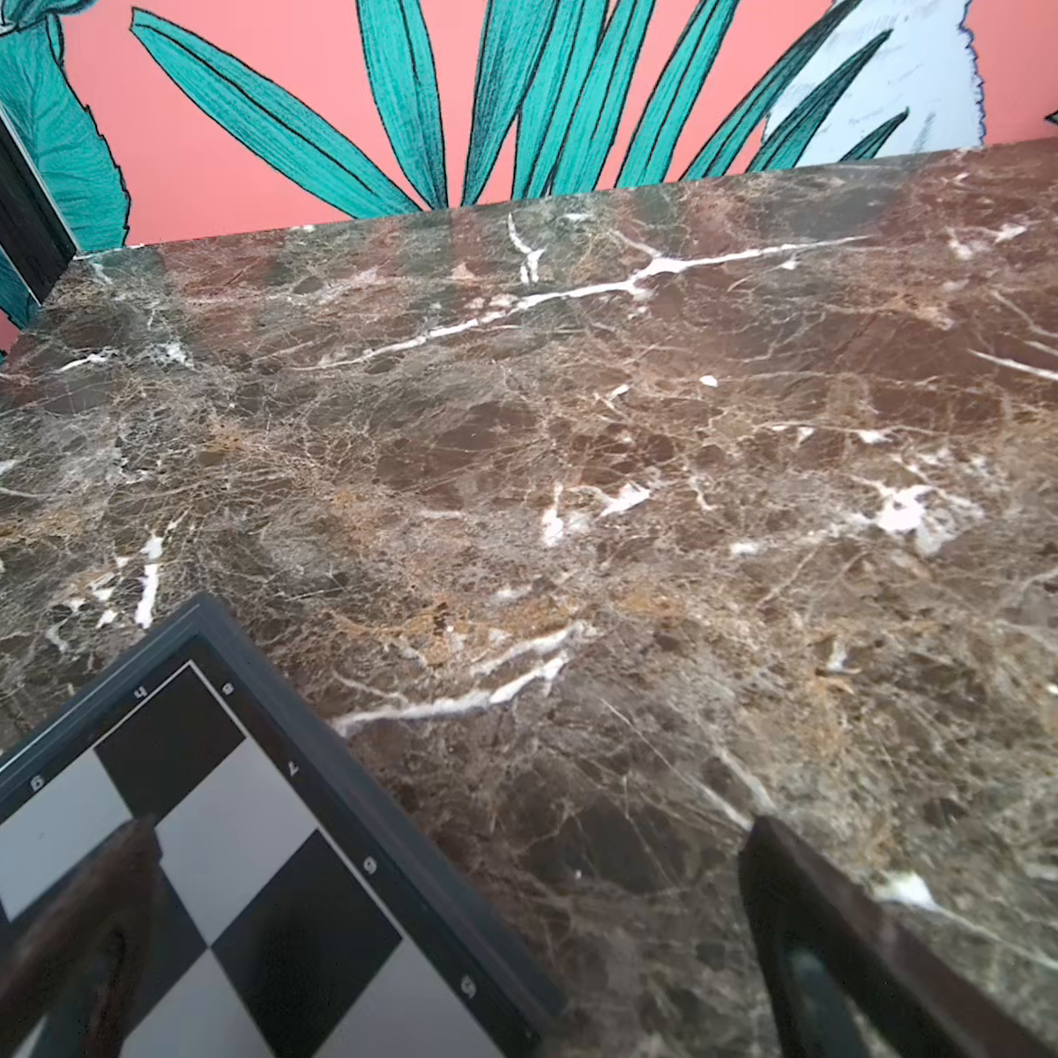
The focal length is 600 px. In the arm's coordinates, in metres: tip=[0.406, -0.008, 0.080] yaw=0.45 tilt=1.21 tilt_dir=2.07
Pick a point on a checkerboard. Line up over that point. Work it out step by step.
Checkerboard: pixel (329, 945)
Spot straight below the gripper: (456, 895)
Error right in the image ≈ -0.024 m
Error up in the image ≈ -0.006 m
Image right, in the arm's axes = (cos(yaw), sin(yaw)) = (cos(0.45), sin(0.45)) = (0.900, 0.435)
Image up, in the arm's axes = (-sin(yaw), cos(yaw)) = (-0.435, 0.900)
Move = error right * image right + error up * image up = -0.024 * (0.900, 0.435) + (-0.006) * (-0.435, 0.900) = (-0.019, -0.016) m
Target = tip + move = (0.406, -0.008) + (-0.019, -0.016) = (0.387, -0.024) m
Distance to move = sqrt((-0.019)^2 + (-0.016)^2) = 0.025 m
Lined up before the move (within 0.02 m)? 0.025 >= 0.02, so no
